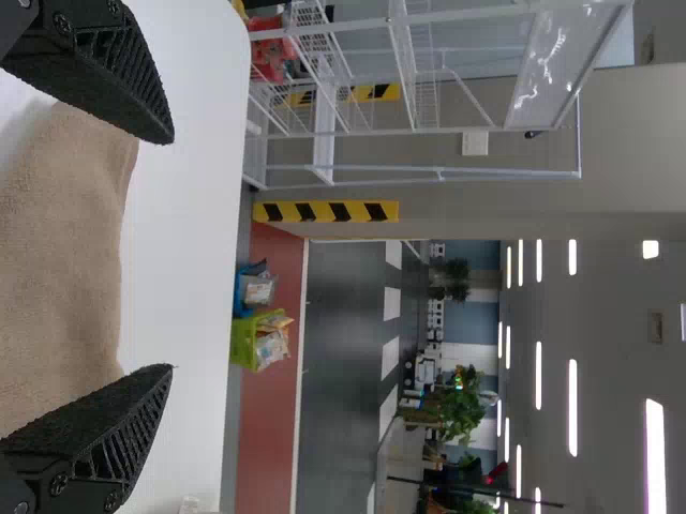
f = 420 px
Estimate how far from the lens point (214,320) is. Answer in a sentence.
It's 1.7 feet away.
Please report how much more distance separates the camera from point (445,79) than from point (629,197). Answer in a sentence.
The gap is 1.0 feet.
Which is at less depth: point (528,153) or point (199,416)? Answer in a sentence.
Point (199,416) is in front.
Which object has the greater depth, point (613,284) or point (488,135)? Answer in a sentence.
That's point (613,284).
